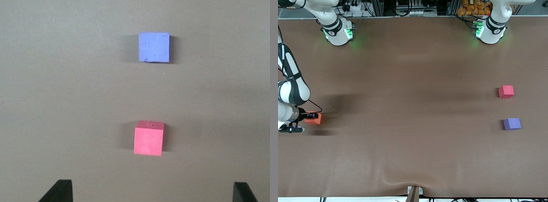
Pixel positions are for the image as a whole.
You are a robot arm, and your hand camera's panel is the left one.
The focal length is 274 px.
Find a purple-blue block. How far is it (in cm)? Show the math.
Position in the image: (154, 49)
Edges: (138, 48), (170, 48)
Size in pixels = 170 - 138 = 32 px
Actual size ≈ 6.5 cm
Depth = focal length × actual size / size in pixels = 274 × 6.5 / 32 = 55.7 cm
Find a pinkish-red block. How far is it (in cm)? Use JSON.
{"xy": [149, 137], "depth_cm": 58.1}
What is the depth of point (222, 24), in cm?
60.0
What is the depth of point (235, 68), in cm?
61.4
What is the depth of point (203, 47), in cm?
60.7
